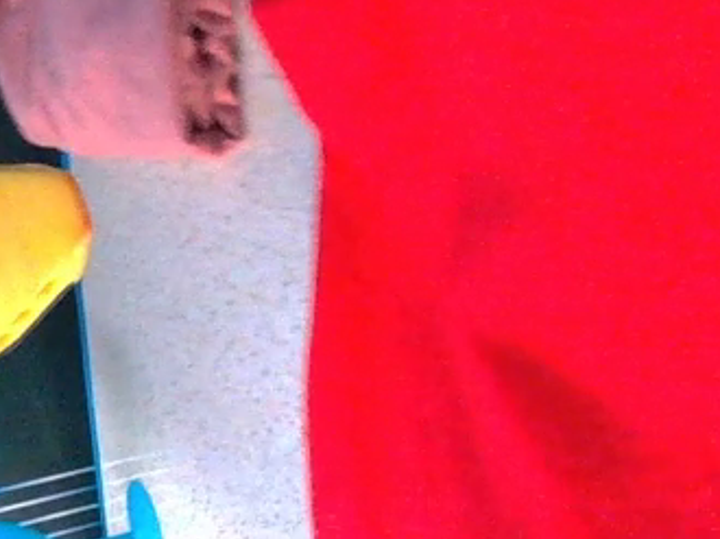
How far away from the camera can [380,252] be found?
0.23m

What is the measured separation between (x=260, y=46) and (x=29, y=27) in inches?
8.29

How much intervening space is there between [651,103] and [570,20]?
19mm

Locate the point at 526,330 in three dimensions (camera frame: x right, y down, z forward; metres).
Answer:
(0.035, 0.013, 0.186)

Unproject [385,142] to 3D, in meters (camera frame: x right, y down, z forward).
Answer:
(0.006, -0.030, 0.212)

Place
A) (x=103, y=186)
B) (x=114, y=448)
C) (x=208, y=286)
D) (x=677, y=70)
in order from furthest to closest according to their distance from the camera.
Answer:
(x=114, y=448)
(x=103, y=186)
(x=208, y=286)
(x=677, y=70)

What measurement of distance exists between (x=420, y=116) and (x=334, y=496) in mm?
120

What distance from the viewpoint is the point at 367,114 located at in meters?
0.21

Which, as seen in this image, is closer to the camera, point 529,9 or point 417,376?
point 529,9

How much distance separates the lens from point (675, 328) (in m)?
0.16

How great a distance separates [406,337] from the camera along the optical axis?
23.0cm

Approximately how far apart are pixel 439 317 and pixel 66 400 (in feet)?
1.86

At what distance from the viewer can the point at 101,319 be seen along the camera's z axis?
595 mm

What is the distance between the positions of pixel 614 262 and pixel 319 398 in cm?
11.8

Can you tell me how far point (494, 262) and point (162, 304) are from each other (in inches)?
12.65

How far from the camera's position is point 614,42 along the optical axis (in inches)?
5.47

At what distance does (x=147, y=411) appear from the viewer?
531 mm

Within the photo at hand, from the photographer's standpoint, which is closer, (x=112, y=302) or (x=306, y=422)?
(x=306, y=422)

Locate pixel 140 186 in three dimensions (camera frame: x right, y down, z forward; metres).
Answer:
(-0.124, -0.047, 0.478)

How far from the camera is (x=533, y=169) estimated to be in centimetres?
17.0

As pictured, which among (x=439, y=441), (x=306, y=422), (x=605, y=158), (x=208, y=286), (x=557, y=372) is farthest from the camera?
(x=208, y=286)

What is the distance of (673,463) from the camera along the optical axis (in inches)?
6.59

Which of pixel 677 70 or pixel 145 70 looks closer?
pixel 677 70
